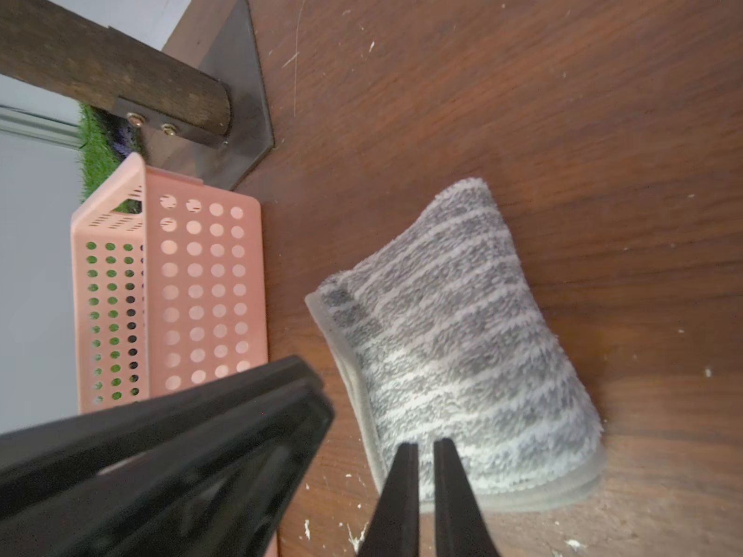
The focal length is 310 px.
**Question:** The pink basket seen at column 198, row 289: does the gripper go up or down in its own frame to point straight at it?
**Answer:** Down.

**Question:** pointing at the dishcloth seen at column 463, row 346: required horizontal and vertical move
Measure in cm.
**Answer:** 2.1 centimeters to the right / 0.6 centimeters up.

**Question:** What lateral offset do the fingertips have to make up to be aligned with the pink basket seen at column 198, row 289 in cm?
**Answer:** 15.8 centimeters to the left.

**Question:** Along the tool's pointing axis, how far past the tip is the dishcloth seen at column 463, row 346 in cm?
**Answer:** 4.3 centimeters.

